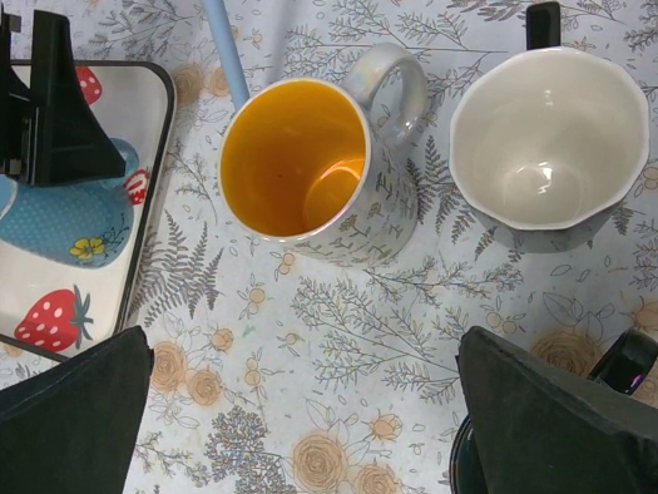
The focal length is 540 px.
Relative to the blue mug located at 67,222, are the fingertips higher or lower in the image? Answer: In the image, the fingertips appear lower than the blue mug located at 67,222.
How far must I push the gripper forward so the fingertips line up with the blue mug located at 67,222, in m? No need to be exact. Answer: Something like 0.21 metres.
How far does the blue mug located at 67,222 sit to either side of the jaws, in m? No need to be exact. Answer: It's 0.18 metres left.
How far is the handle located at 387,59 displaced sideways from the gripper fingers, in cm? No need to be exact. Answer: Approximately 4 centimetres right.
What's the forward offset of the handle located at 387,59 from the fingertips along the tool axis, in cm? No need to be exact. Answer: 18 centimetres along the approach axis.
